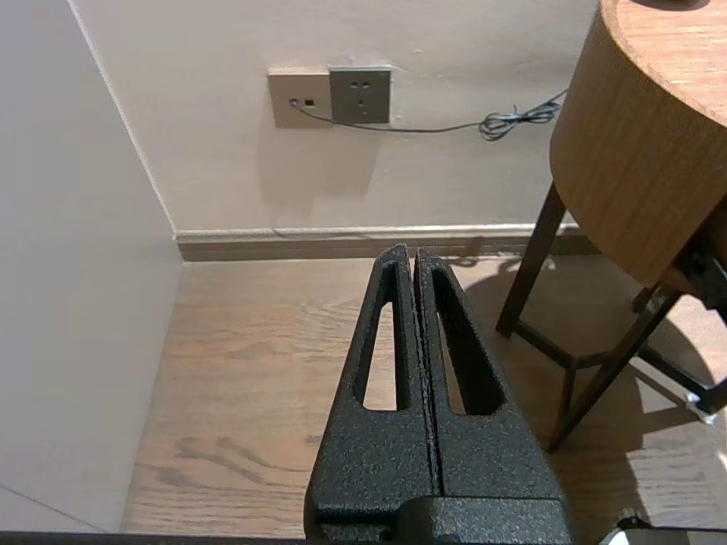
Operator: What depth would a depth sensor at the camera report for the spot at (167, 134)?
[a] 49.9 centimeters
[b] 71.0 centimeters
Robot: b
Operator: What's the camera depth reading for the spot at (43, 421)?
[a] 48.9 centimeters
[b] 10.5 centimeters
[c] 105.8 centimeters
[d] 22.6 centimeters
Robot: a
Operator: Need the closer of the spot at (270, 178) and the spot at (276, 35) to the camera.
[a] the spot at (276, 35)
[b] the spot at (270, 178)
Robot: a
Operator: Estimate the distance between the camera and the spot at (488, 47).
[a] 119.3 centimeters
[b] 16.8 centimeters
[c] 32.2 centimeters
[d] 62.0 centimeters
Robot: d
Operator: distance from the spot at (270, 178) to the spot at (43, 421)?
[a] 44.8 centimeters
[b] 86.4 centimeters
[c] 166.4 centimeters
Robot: a
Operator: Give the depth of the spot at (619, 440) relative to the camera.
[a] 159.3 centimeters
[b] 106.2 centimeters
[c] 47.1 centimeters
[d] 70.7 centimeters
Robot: d
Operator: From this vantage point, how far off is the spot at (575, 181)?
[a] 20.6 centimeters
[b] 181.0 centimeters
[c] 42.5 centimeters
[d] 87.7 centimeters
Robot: c
